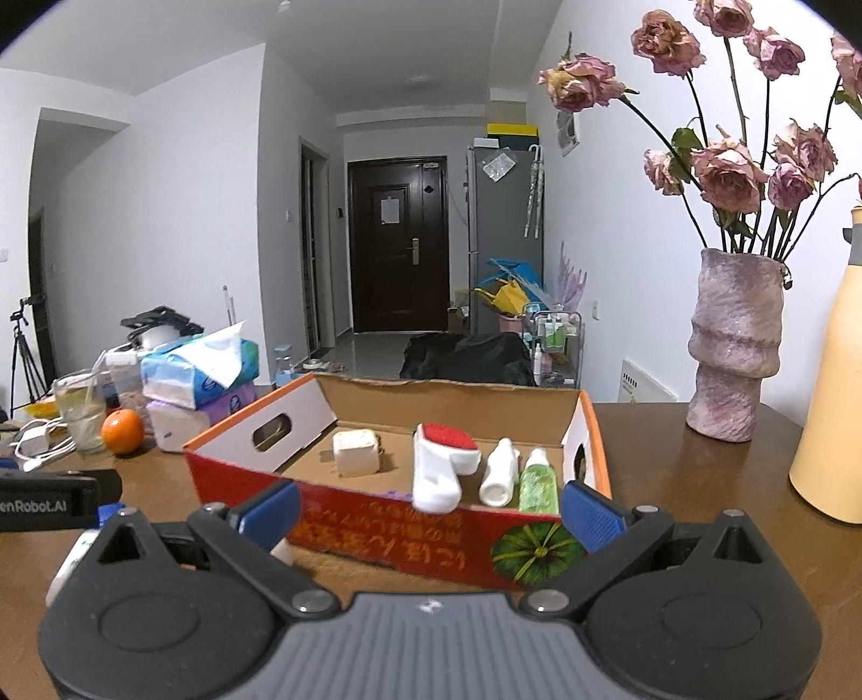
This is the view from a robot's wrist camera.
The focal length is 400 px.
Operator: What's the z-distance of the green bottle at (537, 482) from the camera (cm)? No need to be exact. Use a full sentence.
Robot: From the viewpoint of this photo, the green bottle at (537, 482) is 31 cm away.
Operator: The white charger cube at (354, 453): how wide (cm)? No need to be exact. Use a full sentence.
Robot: For the white charger cube at (354, 453), the width is 5 cm.
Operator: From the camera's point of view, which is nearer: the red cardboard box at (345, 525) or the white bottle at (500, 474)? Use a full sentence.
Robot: Looking at the red cardboard box at (345, 525) and the white bottle at (500, 474), what sits nearer the lens is the red cardboard box.
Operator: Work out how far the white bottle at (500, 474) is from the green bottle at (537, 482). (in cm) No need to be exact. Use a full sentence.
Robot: Between the white bottle at (500, 474) and the green bottle at (537, 482), the distance is 3 cm.
